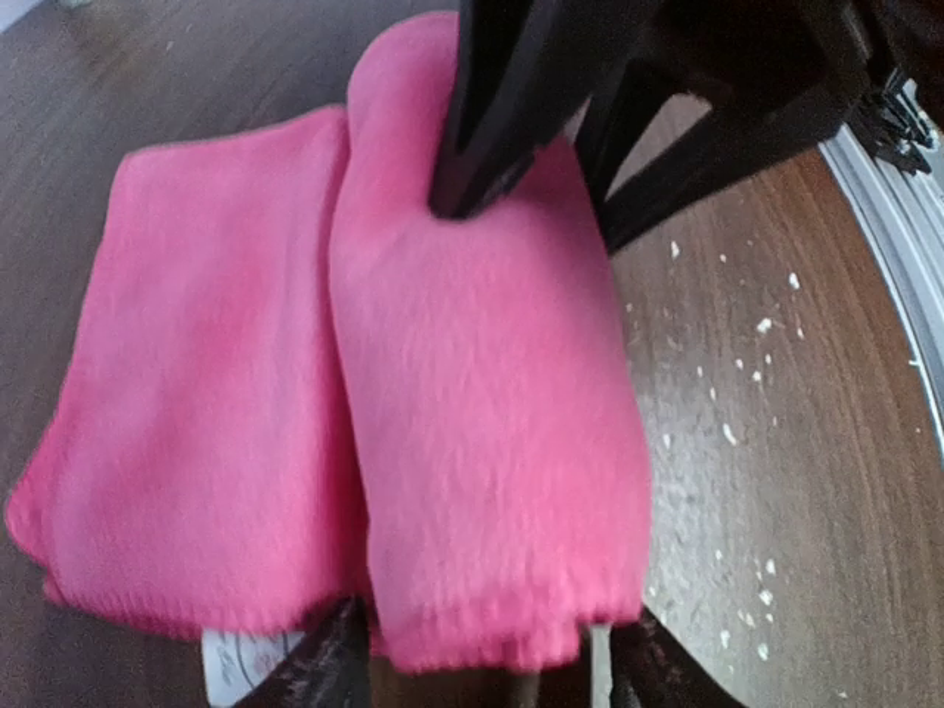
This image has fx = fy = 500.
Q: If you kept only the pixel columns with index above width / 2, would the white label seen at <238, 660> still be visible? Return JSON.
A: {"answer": "no"}
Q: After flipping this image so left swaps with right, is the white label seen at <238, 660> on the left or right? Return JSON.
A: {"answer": "right"}
